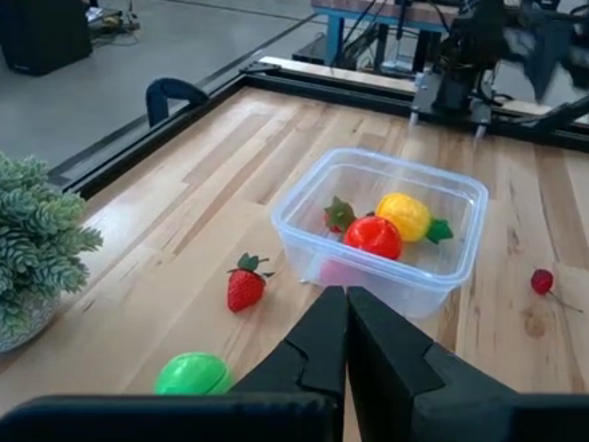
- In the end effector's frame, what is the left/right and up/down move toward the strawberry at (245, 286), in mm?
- 69 millimeters to the left, 111 millimeters down.
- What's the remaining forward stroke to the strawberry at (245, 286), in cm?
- 23.1 centimeters.
